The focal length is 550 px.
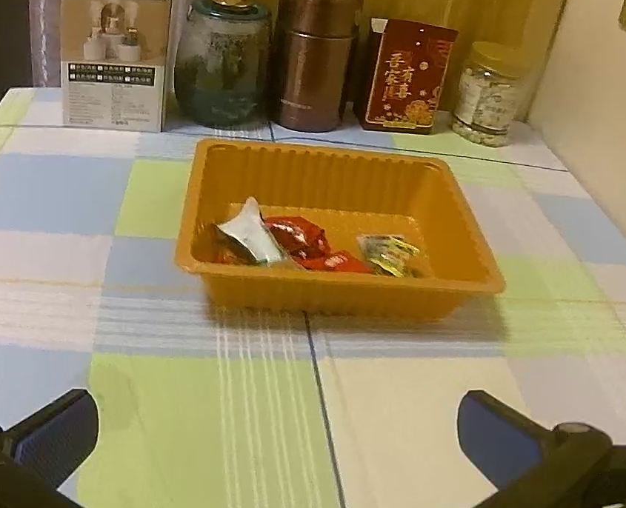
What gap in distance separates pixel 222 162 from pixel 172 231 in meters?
0.091

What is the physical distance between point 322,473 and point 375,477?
3.8 cm

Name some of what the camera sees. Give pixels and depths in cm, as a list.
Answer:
- table (12, 311): 41.6 cm

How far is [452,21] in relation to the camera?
2.557 ft

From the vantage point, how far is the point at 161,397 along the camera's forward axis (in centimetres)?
38.7

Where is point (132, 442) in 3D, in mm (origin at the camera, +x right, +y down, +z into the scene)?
(-123, 130, 352)

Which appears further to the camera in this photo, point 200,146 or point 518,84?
point 518,84

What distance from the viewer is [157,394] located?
0.387 metres

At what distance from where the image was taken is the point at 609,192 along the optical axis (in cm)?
72.0

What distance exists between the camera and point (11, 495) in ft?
0.218

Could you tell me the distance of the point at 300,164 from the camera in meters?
0.580

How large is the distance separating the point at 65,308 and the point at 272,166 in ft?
0.852

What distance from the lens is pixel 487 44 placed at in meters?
0.780

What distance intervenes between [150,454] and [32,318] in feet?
0.533

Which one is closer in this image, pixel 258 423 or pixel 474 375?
pixel 258 423

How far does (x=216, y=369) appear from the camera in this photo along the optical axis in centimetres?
41.7

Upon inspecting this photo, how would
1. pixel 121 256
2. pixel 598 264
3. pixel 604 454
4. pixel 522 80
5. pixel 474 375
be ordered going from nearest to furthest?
1. pixel 604 454
2. pixel 474 375
3. pixel 121 256
4. pixel 598 264
5. pixel 522 80

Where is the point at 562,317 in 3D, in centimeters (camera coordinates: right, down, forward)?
(26.1, 6.5, 53.4)
